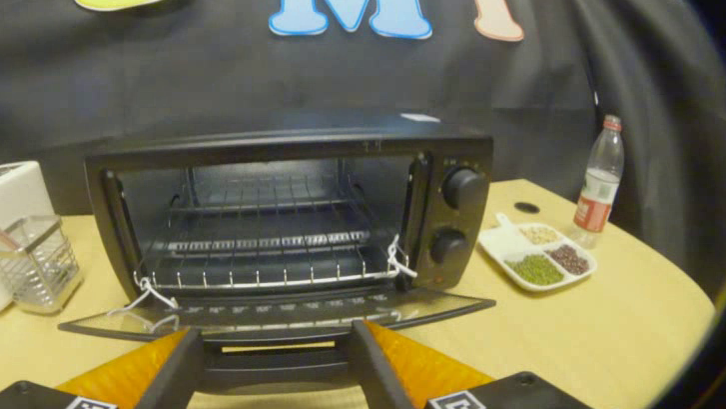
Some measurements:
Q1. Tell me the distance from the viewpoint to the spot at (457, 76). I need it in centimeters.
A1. 66.4 cm

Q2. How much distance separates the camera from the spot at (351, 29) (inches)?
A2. 21.6 in

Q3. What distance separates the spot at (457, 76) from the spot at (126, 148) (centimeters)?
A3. 68.6 cm

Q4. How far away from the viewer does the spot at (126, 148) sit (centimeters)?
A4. 19.0 cm

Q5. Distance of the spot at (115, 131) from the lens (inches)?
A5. 17.0 in

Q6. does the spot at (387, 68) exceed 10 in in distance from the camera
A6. yep

